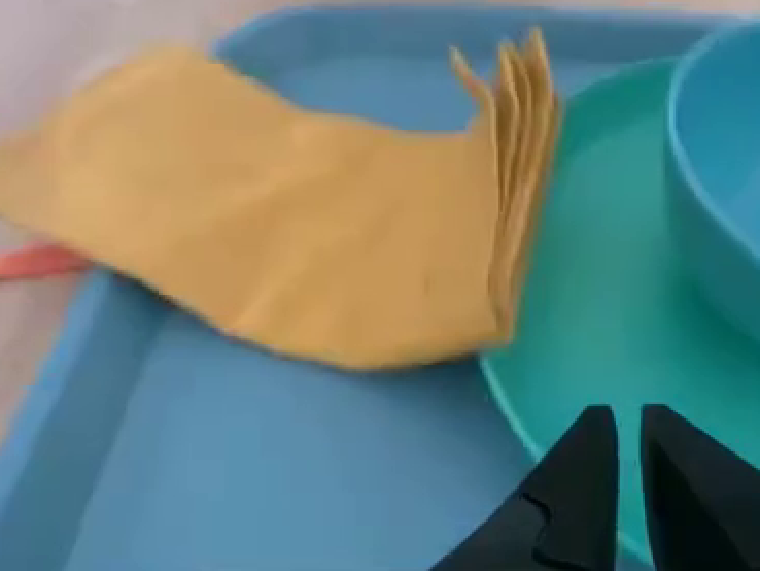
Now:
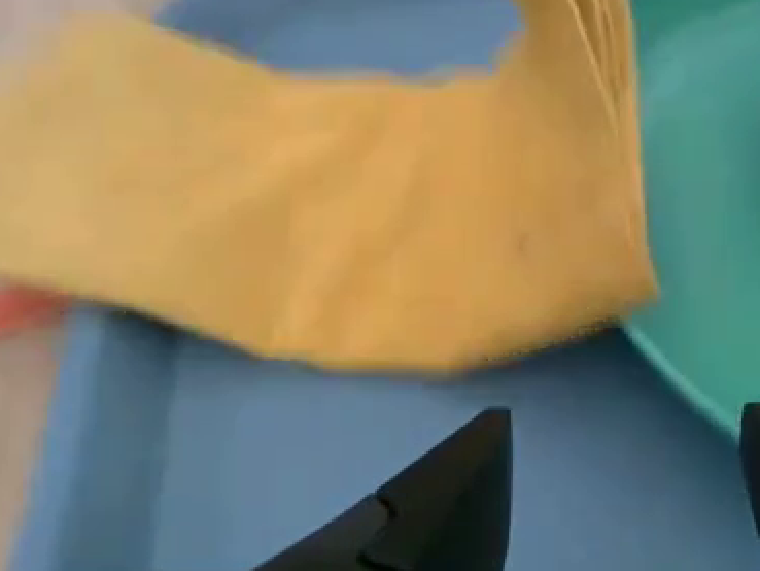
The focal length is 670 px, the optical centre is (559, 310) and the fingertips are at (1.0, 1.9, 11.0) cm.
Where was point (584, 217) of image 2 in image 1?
[465, 272]
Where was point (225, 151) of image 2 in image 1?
[239, 164]
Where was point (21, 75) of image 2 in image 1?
[96, 85]
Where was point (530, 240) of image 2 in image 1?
[433, 282]
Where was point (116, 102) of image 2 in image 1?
[161, 115]
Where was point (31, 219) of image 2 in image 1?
[78, 197]
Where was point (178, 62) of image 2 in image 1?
[217, 89]
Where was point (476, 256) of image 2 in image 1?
[401, 283]
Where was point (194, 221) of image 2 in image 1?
[202, 217]
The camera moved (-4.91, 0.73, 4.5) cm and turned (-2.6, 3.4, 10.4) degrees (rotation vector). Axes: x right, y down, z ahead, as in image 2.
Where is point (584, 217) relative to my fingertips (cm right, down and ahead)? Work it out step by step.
Same point in image 1: (465, 272)
Lens distortion: small
With the camera's turn undone = (465, 272) rotated by (2.6, -3.4, -10.4) degrees = (416, 262)
Shift in x = 416 - 584 = -168 px
Pixels from centre = 416 - 559 = -143 px
Depth = (focal length * move right - pixels from centre * move ahead) / shift = (670 * (-4.91) - (-143) * 4.5) / (-168) = (-3289.7 - (-643.5)) / (-168) = -2646.2 / (-168) = 15.8 cm
Right of the camera = (x - centre x) * depth / focal length = (584 - 559) * 15.8 / 670 = 0.6 cm
Down from the camera = (y - centre y) * depth / focal length = (217 - 310) * 15.8 / 670 = -2.2 cm
From the fingertips = (right, down, depth) - fingertips = (0.6, -2.2, 15.8) - (1.0, 1.9, 11.0) = (-0.4, -4.1, 4.8) cm
Between the fingers? no
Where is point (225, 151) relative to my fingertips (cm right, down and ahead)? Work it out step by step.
Same point in image 1: (239, 164)
Lens distortion: small
With the camera's turn undone = (239, 164) rotated by (2.6, -3.4, -10.4) degrees = (160, 193)
Shift in x = 160 - 225 = -65 px
Pixels from centre = 160 - 559 = -399 px
Depth = (focal length * move right - pixels from centre * move ahead) / shift = (670 * (-4.91) - (-399) * 4.5) / (-65) = (-3289.7 - (-1795.5)) / (-65) = -1494.2 / (-65) = 23.0 cm
Right of the camera = (x - centre x) * depth / focal length = (225 - 559) * 23.0 / 670 = -11.5 cm
Down from the camera = (y - centre y) * depth / focal length = (151 - 310) * 23.0 / 670 = -5.5 cm
From the fingertips = (right, down, depth) - fingertips = (-11.5, -5.5, 23.0) - (1.0, 1.9, 11.0) = (-12.5, -7.4, 12.0) cm
Between the fingers? no
